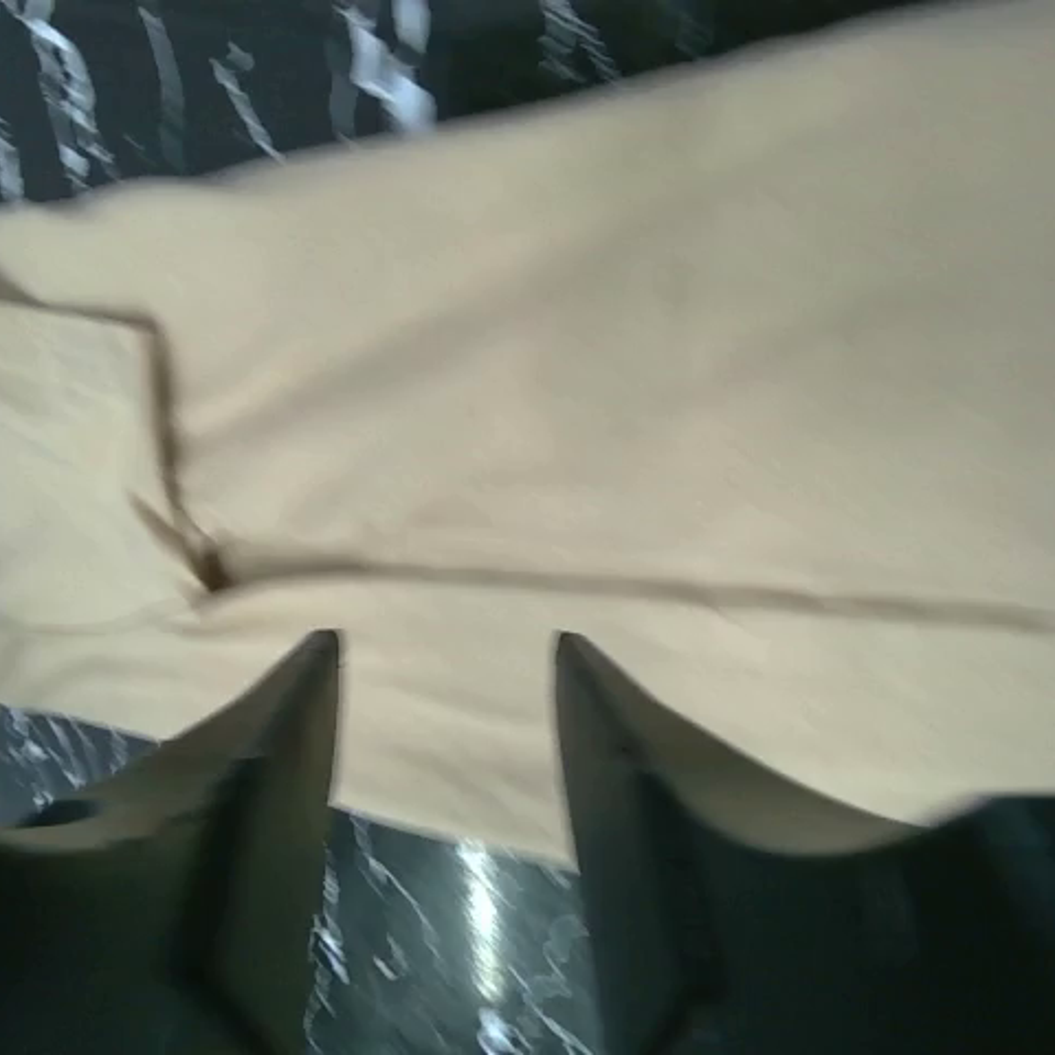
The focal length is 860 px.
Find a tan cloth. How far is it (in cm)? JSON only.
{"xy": [737, 372], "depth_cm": 19.2}
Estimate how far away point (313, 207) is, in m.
0.242
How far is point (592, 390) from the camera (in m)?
0.212
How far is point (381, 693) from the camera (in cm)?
29.6
